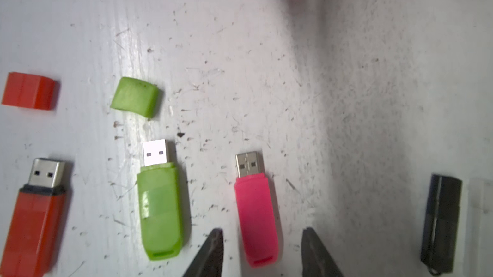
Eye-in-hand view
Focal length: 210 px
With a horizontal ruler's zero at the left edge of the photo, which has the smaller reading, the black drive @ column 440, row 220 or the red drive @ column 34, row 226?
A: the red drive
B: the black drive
A: the red drive
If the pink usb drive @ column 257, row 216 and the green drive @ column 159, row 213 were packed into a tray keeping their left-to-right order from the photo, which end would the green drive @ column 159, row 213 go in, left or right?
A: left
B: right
A: left
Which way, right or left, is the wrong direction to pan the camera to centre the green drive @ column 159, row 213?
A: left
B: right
B: right
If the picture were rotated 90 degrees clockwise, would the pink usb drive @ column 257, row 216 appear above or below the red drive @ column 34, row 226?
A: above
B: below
B: below
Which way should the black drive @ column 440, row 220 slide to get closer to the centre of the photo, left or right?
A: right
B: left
B: left
